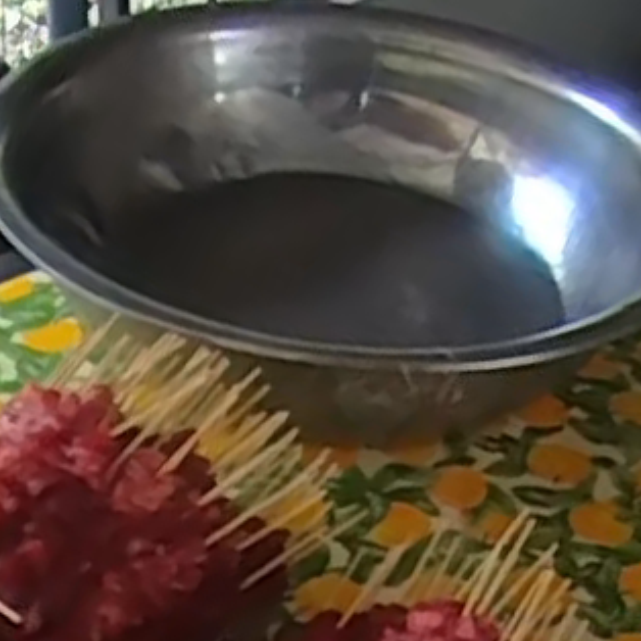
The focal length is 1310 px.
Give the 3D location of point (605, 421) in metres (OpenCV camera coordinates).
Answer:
(0.238, 0.085, 1.095)

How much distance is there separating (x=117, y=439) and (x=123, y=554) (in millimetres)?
74

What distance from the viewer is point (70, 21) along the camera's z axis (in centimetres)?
193.0

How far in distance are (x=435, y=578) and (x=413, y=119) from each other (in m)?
0.526

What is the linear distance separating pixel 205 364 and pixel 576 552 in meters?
0.318

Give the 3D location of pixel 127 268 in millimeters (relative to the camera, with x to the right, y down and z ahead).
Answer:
(-177, -48, 1200)

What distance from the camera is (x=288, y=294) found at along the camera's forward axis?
124.5cm

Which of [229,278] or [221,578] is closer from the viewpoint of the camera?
[221,578]

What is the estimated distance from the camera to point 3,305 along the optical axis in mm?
1135

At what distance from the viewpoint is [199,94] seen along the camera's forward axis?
1.289 metres

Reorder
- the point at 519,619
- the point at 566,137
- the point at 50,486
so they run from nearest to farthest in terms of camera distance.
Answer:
the point at 50,486 → the point at 519,619 → the point at 566,137

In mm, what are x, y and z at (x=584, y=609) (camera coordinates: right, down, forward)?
(185, 202, 911)

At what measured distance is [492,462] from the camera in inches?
40.66

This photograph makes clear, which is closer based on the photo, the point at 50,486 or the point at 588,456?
the point at 50,486

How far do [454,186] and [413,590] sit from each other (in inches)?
21.77

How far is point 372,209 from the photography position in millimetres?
1357

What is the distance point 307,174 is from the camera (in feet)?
4.415

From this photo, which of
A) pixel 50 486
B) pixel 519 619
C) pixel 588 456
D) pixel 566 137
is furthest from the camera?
pixel 566 137

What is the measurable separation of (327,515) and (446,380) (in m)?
0.137

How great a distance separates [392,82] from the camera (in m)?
1.370

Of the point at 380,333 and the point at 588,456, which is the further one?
the point at 380,333

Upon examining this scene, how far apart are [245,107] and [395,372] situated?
49.2 cm

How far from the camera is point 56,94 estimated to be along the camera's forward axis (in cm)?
110.2
